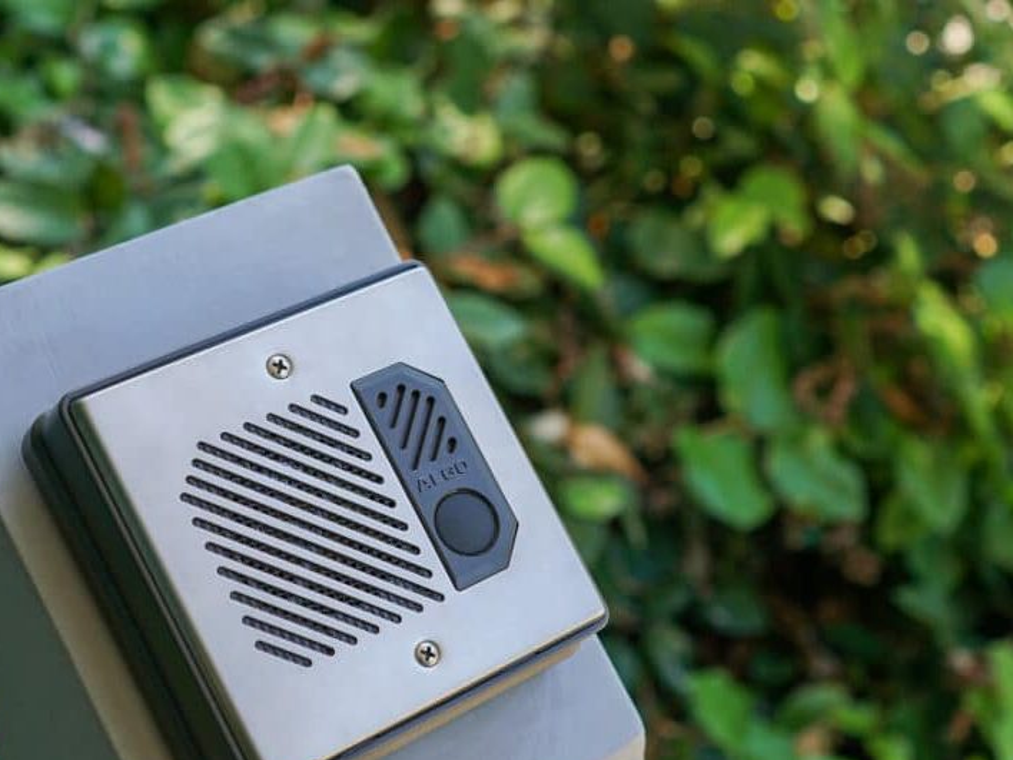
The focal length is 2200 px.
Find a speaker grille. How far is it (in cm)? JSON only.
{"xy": [295, 540], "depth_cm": 59.1}
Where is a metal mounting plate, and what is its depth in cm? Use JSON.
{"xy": [324, 530], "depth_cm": 59.6}
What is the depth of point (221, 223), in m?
0.630
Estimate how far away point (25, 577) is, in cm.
58.9
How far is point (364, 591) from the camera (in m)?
0.595
